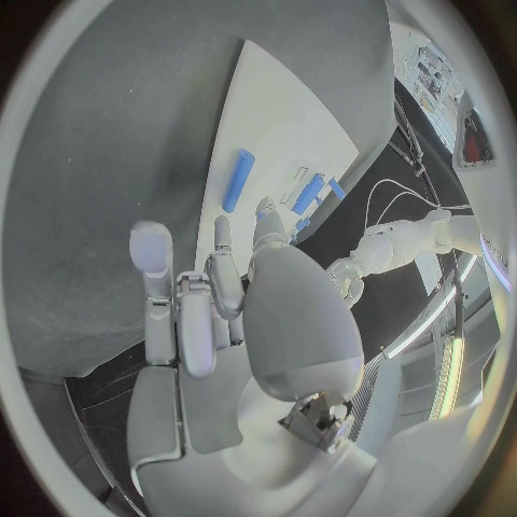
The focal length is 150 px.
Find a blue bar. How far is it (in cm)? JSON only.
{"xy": [242, 166], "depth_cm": 10.8}
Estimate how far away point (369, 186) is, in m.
0.588
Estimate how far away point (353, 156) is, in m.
0.284
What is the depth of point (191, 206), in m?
0.129
